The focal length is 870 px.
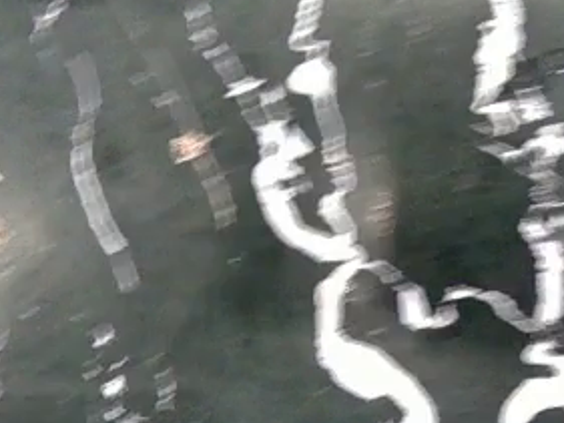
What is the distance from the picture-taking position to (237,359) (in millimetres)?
218

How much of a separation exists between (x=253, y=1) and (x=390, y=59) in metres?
0.031

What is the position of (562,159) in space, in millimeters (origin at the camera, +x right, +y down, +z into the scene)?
(62, -12, 187)

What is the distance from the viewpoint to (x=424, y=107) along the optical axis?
0.191 meters

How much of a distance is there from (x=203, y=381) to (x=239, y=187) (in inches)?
2.02

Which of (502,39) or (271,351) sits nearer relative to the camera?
(502,39)

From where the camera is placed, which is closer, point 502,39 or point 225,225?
point 502,39

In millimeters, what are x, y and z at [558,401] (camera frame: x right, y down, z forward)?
(67, 46, 202)

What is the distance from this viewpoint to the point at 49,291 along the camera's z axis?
22.3 centimetres

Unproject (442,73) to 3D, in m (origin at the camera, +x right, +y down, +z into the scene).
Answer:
(0.035, -0.030, 0.189)

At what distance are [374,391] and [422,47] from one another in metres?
0.083

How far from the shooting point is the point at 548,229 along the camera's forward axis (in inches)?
7.55

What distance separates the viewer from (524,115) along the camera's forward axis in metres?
0.187

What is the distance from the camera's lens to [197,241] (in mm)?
211

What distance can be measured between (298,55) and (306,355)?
0.071m

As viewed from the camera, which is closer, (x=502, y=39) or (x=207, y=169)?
(x=502, y=39)

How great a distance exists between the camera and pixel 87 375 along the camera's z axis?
0.747 feet

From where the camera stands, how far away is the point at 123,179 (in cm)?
21.1

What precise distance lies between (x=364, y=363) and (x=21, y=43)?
10.5 cm

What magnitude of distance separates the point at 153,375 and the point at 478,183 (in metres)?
0.095

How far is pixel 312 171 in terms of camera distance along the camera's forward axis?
20.1 cm
